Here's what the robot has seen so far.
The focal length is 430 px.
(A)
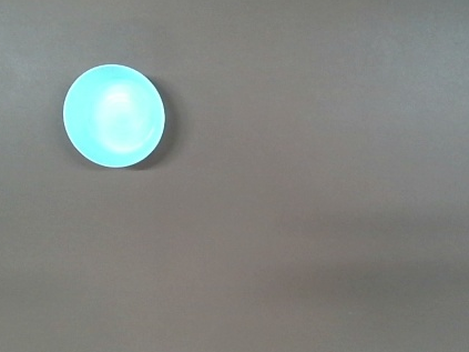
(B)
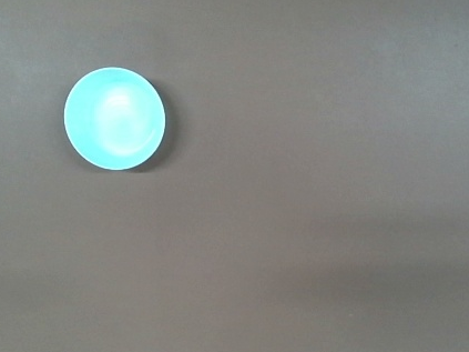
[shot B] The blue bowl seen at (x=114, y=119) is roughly 0.122 metres across.
